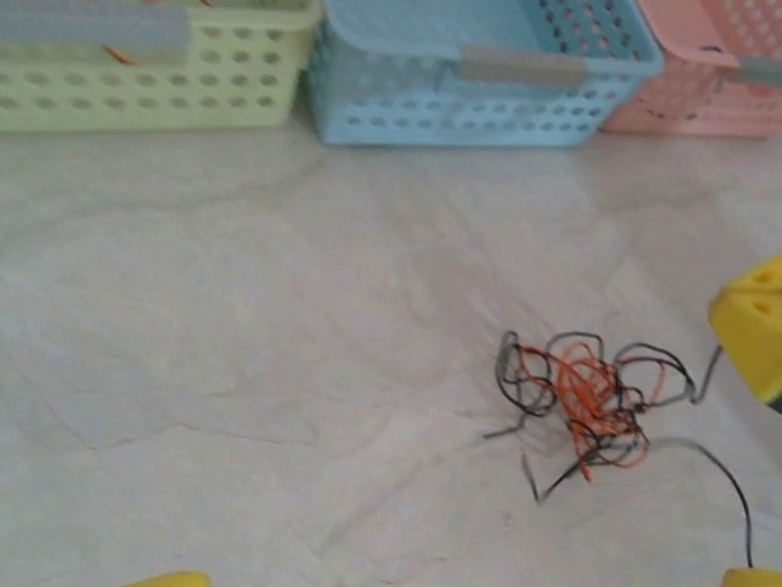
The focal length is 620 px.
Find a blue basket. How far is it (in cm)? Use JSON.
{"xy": [415, 65], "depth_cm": 31.5}
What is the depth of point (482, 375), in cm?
34.1
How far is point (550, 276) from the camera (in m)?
0.39
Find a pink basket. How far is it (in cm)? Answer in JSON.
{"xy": [746, 89], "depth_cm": 44.6}
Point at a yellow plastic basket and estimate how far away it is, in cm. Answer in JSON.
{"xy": [127, 57], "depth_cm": 27.7}
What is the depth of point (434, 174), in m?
0.39
